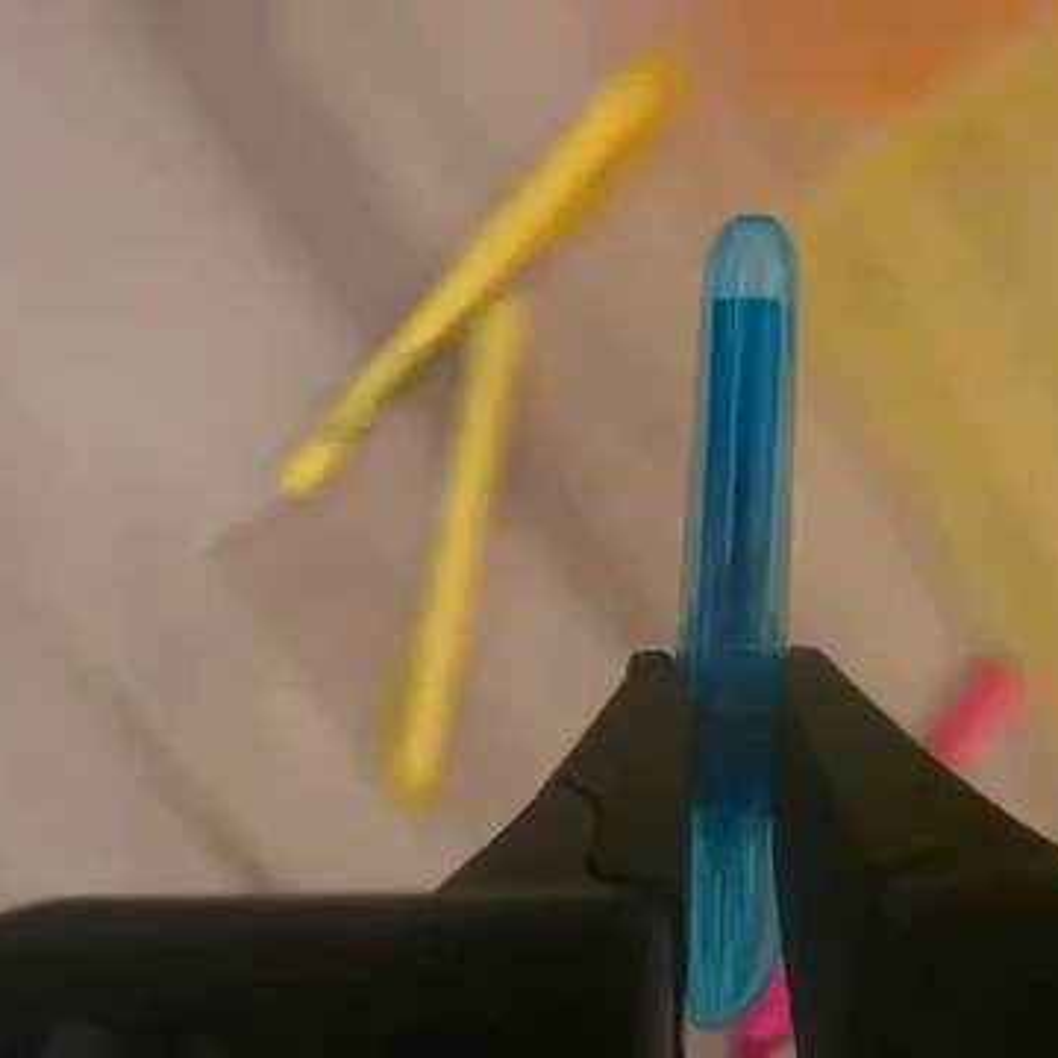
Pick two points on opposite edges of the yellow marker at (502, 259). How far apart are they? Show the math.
Real size ≈ 13.8 cm
Edges: (300, 495), (672, 63)
Size in pixels = √((672 − 300)² + (495 − 63)²) = 570 px
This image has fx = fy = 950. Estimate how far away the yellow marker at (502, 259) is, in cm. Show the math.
Distance = focal length × real size / size in pixels = 950 × 13.8 / 570 = 23.0 cm
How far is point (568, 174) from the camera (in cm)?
21.9
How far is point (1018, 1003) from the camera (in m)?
0.046
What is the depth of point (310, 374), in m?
0.238
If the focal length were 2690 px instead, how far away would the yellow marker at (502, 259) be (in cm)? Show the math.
Distance = focal length × real size / size in pixels = 2690 × 13.8 / 570 = 65.1 cm
